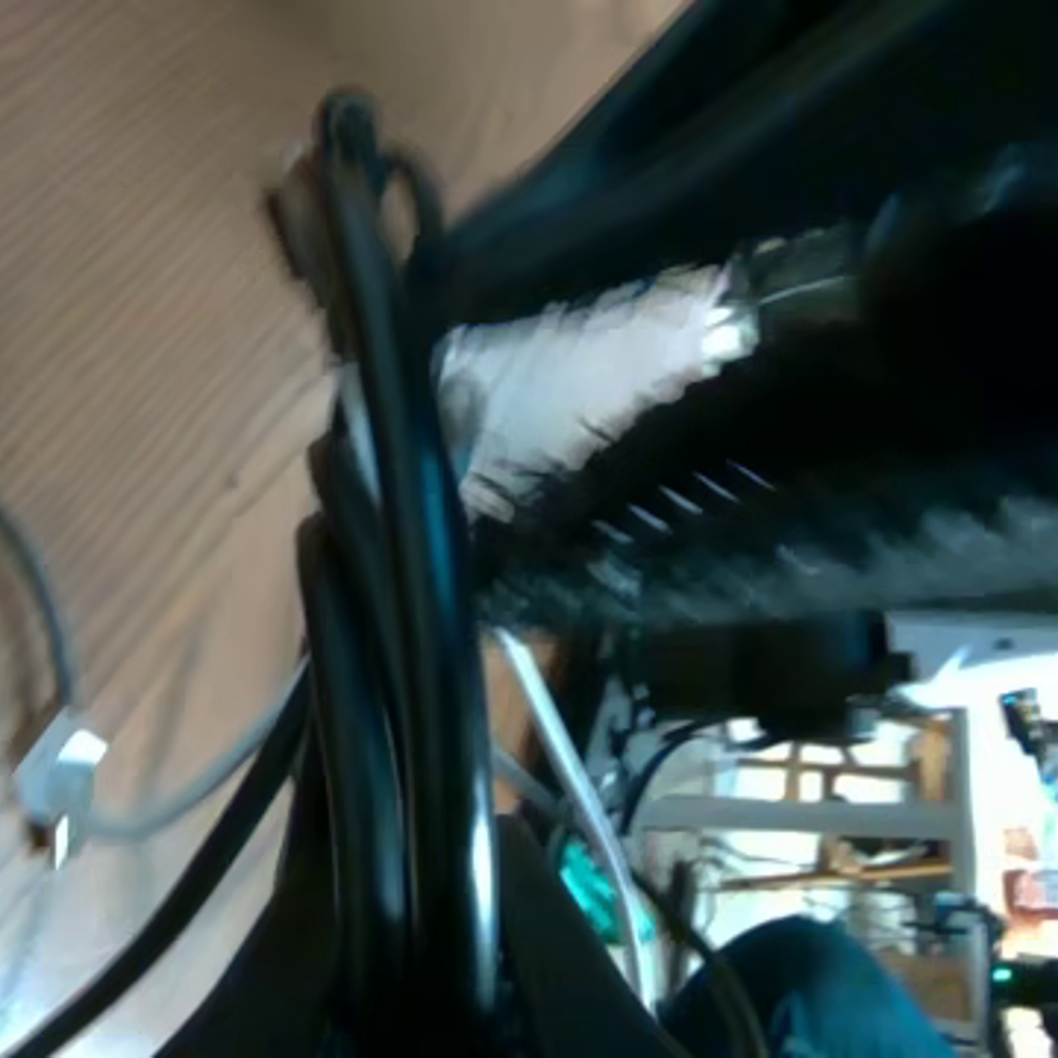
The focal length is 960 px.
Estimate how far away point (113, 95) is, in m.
0.313
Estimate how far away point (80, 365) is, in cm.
28.9
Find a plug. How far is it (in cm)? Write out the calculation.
Position in the image: (57, 768)
Opposite edges: (40, 847), (72, 713)
Apparent size = √((72 - 40)² + (847 - 713)²) = 138 px
True size ≈ 3.6 cm
Distance from the camera = focal length · true size / apparent size = 960 · 3.6 / 138 = 25.0 cm
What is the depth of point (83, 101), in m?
0.303
